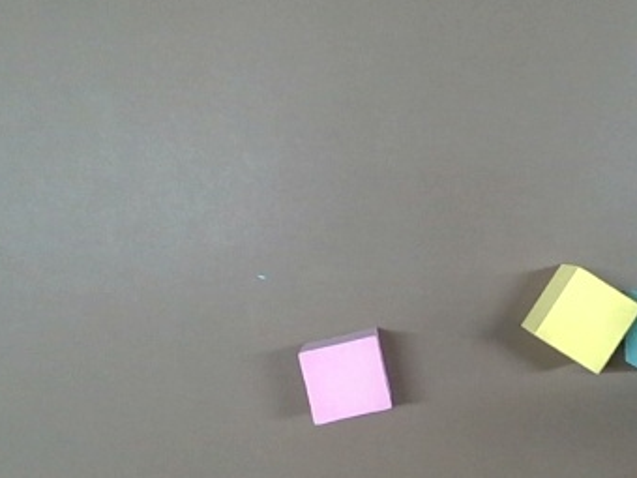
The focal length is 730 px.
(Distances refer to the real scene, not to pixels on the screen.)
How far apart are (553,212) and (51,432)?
1.573 feet

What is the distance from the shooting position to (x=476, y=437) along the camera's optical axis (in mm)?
615

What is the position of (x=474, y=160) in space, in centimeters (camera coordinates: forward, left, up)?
(61.5, -13.3, 6.6)

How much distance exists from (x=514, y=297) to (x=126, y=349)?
0.34 m

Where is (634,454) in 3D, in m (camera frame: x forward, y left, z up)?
(0.602, -0.276, -0.188)

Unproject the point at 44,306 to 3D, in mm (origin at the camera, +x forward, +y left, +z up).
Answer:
(650, 239, -60)

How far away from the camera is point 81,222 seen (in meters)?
0.65

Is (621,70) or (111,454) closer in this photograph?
(621,70)

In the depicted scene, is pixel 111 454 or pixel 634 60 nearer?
pixel 634 60

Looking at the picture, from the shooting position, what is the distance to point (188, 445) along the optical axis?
0.64 m

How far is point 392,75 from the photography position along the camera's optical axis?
62.2cm

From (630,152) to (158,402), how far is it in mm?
461

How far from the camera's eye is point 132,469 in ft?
2.11

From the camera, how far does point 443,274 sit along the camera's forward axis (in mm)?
618

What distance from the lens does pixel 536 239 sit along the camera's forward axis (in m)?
0.61

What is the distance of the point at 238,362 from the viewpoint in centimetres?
63.5

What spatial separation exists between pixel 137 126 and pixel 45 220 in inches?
4.50

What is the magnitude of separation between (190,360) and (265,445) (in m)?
0.10

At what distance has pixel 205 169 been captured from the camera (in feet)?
2.09

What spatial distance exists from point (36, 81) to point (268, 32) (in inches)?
8.01
